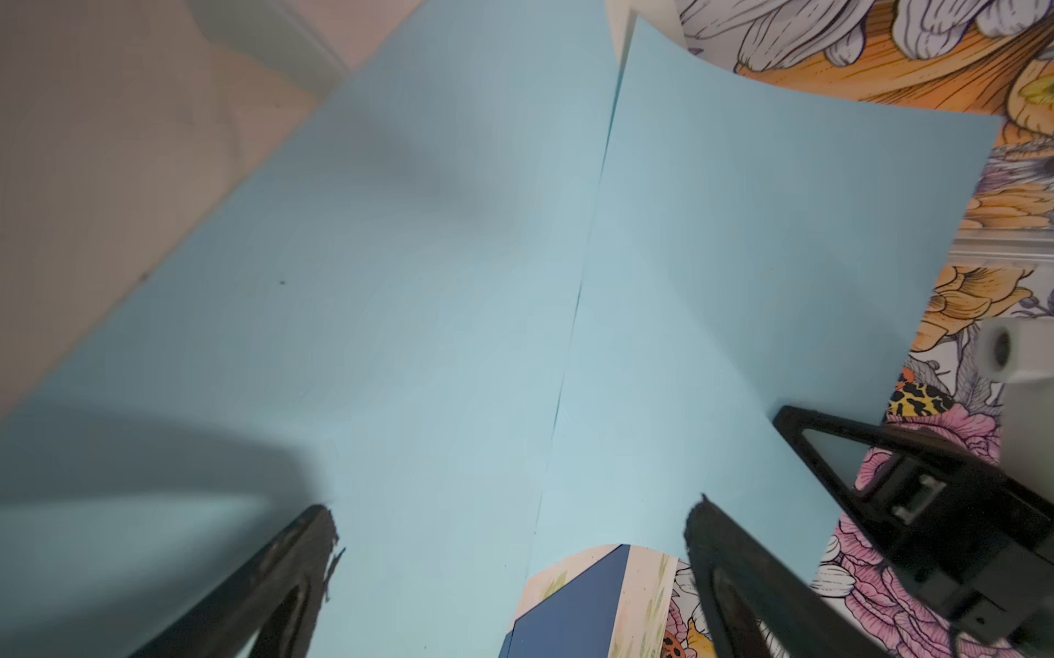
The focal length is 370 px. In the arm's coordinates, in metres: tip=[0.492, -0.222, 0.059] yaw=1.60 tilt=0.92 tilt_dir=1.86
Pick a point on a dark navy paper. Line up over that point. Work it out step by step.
Dark navy paper: at (571, 618)
Spot straight below the gripper: (402, 453)
Offset right in the image ≈ 0.121 m
Offset up in the image ≈ -0.191 m
Image right, in the arm's axes = (cos(yaw), sin(yaw)) = (cos(1.60), sin(1.60)) = (-0.029, 1.000)
Image up, in the arm's axes = (-sin(yaw), cos(yaw)) = (-1.000, -0.029)
Move = offset right × image right + offset up × image up = 0.121 × (-0.029, 1.000) + (-0.191) × (-1.000, -0.029) = (0.187, 0.127) m
Goal = tip + move = (0.492, -0.222) + (0.187, 0.127) = (0.679, -0.095) m
Length of the move = √(0.187² + 0.127²) = 0.226 m
Already lined up (within 0.02 m)? 0.226 ≥ 0.02, so no
